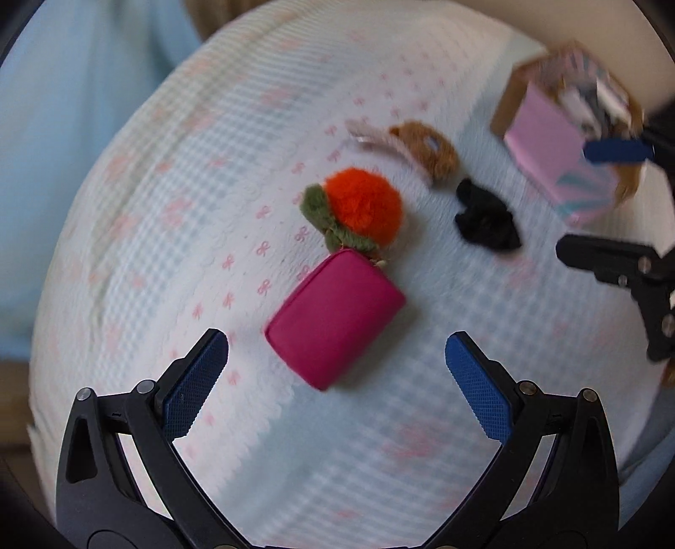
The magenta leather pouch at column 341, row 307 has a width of 0.062 meters.
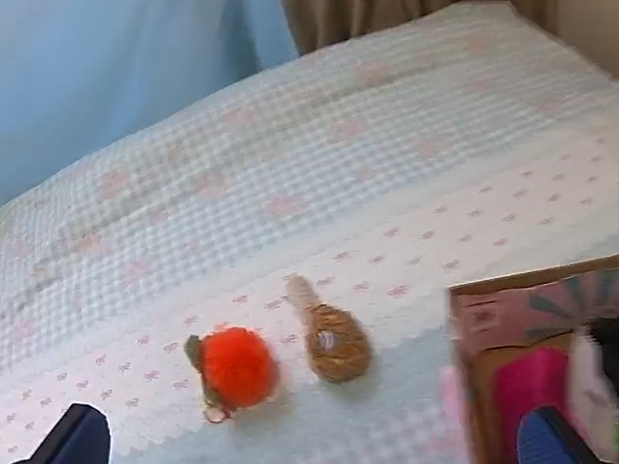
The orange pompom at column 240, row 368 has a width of 0.067 meters.
